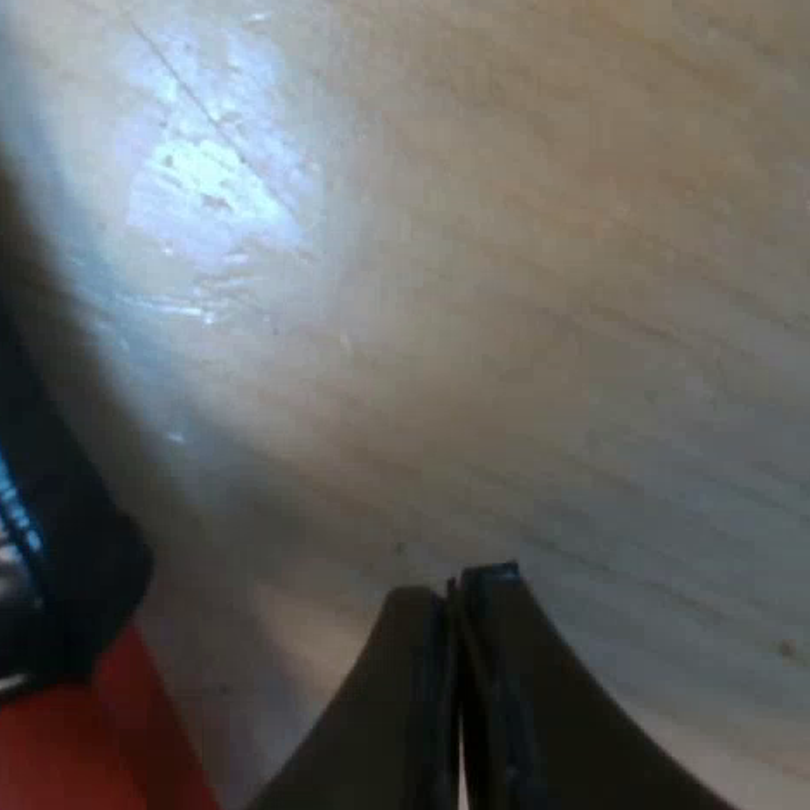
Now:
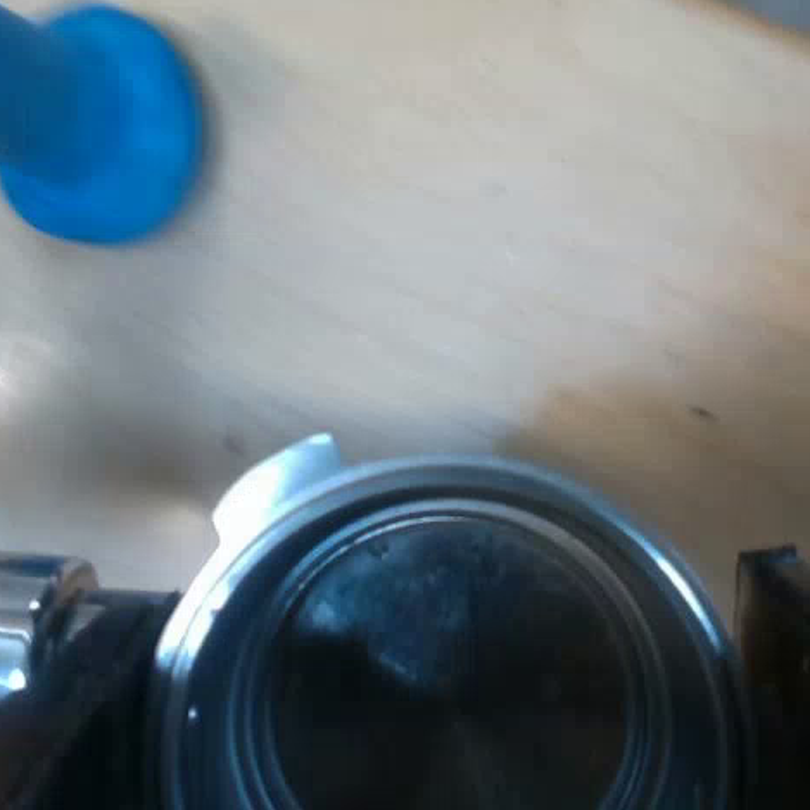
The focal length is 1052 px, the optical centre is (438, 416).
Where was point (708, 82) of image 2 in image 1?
out of view
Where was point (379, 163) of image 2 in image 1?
out of view
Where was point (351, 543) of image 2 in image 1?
out of view
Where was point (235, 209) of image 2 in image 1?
out of view
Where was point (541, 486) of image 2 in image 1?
out of view
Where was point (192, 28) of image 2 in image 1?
out of view
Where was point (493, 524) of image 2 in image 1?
out of view
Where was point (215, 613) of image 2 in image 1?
out of view
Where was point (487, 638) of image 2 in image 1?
out of view
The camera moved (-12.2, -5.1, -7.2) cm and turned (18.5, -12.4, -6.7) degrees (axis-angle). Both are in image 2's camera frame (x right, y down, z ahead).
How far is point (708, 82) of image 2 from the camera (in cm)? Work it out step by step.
Match in image 1: out of view, so can't triangulate
Estimated depth ≈ 21.1 cm
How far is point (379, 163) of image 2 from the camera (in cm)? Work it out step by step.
Match in image 1: out of view, so can't triangulate
Estimated depth ≈ 22.6 cm
